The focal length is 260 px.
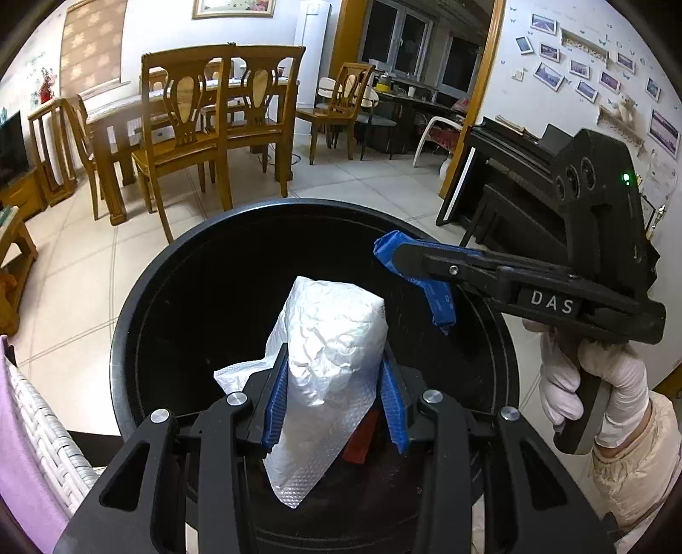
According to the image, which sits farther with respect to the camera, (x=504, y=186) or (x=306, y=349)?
(x=504, y=186)

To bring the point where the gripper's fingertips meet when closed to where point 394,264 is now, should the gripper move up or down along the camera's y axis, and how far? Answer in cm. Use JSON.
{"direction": "up", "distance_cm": 5.1}

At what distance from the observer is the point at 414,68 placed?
320.7cm

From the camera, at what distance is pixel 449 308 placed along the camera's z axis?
18.3 cm

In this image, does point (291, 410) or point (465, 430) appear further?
point (291, 410)

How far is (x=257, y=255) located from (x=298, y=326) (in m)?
0.14

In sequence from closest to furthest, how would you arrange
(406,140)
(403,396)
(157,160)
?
(403,396) < (157,160) < (406,140)

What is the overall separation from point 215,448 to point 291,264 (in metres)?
0.22

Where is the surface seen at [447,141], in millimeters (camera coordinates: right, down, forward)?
(1186, -1538, 2293)

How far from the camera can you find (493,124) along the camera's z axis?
112.4 cm

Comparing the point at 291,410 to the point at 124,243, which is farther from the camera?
the point at 124,243

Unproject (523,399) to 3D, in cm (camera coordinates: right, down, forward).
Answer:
(82.1, 49.5, 85.5)

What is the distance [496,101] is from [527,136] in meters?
0.60

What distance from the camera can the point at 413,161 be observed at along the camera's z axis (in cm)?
271.2

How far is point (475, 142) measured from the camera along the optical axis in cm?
117.1

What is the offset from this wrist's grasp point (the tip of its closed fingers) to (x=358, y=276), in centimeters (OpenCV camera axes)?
(2.5, -4.6, 15.3)

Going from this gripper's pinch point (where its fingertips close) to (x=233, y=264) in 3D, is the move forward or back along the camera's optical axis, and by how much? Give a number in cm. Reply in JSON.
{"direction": "forward", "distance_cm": 9.5}

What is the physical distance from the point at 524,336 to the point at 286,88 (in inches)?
74.38

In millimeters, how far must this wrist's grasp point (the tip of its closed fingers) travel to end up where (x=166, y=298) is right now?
125

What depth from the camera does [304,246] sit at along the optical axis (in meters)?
0.26

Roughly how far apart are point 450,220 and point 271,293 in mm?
1854

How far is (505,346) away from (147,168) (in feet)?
4.58

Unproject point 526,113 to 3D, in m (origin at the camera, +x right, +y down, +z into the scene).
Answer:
(1.338, -1.216, 1.170)

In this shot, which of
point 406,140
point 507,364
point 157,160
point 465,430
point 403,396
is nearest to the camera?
point 465,430

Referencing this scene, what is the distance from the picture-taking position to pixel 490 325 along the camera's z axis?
175mm

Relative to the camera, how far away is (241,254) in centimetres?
23.0

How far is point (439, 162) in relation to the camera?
2.96 metres
